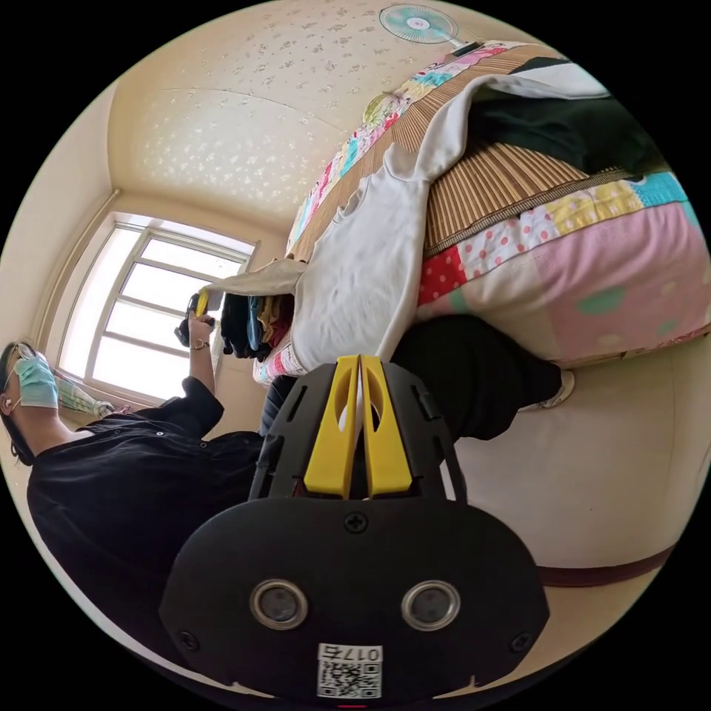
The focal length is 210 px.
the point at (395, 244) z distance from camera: 30 cm
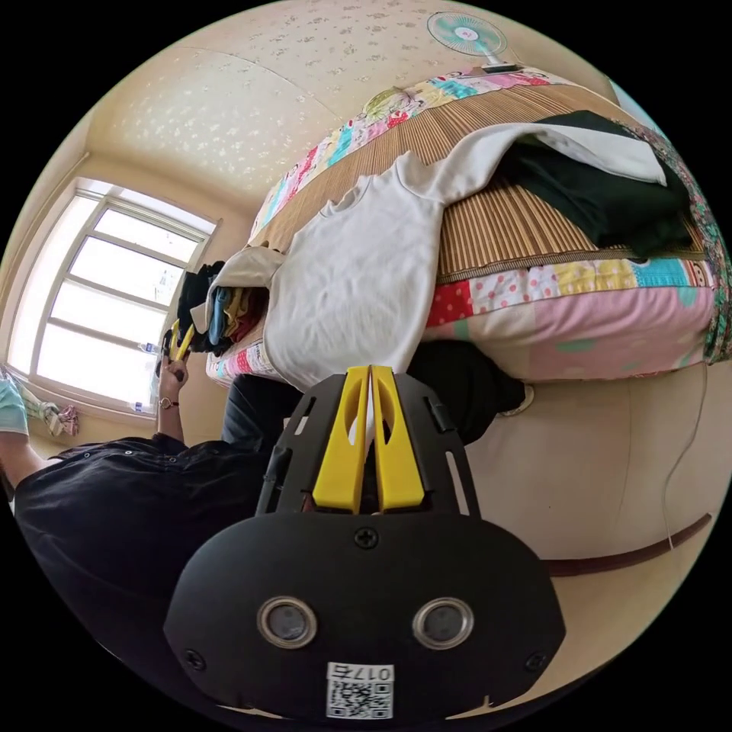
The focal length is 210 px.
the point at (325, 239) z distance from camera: 52 cm
